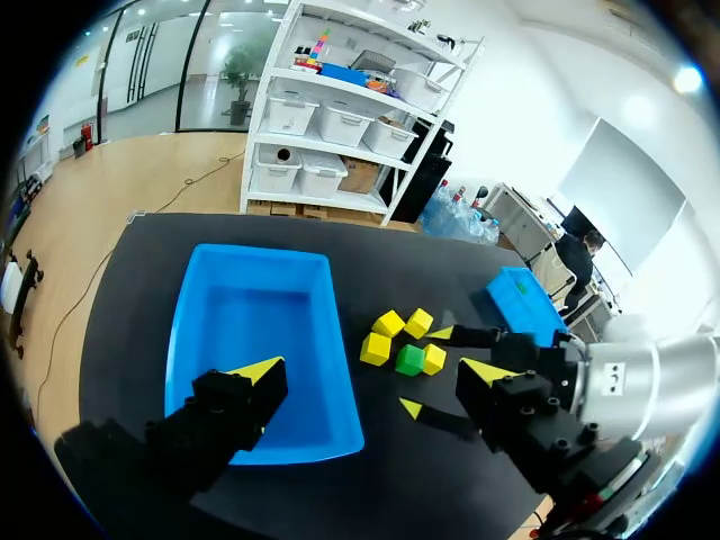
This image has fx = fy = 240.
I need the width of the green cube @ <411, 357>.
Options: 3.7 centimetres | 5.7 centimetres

3.7 centimetres

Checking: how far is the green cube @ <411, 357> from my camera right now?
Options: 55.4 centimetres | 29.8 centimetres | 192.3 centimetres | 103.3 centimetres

29.8 centimetres

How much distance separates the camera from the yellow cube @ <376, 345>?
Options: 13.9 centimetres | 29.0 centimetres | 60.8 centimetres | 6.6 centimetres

29.0 centimetres

